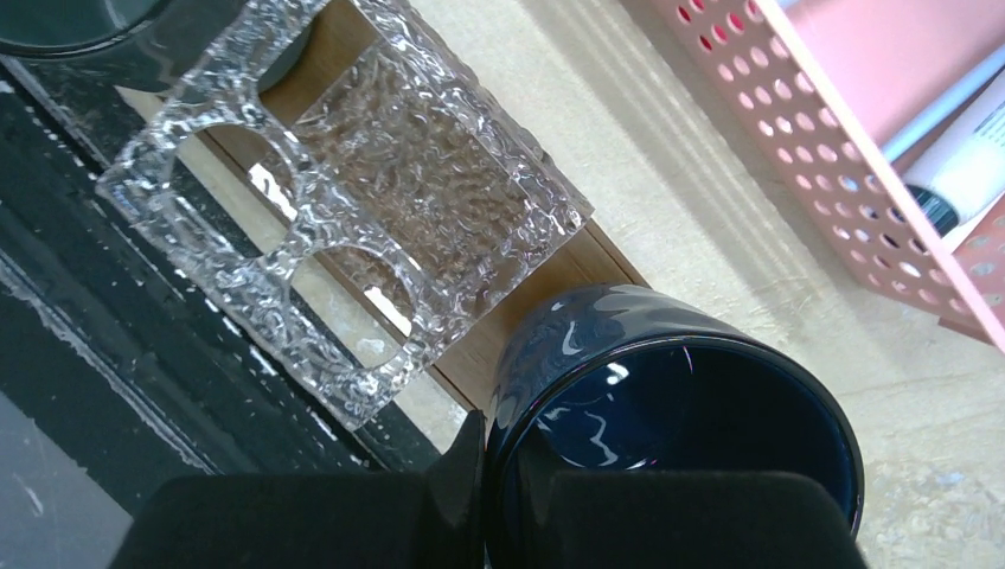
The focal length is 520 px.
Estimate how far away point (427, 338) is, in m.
0.147
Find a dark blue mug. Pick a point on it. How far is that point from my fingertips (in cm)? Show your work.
Where the fingertips would meet: pixel (503, 418), depth ≈ 14.6 cm
Dark blue mug: pixel (647, 390), depth ≈ 17.7 cm
Ahead = object depth - fingertip depth = 17.7 - 14.6 = 3.1 cm
Right of the fingertips ≈ 4.9 cm
Down from the fingertips ≈ -0.2 cm
Distance = √(ahead² + right² + down²) = √(3.1² + 4.9² + (-0.2)²) = 5.8 cm
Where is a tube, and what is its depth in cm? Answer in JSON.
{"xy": [954, 178], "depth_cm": 21.0}
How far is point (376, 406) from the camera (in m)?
0.153
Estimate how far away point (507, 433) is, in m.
0.110
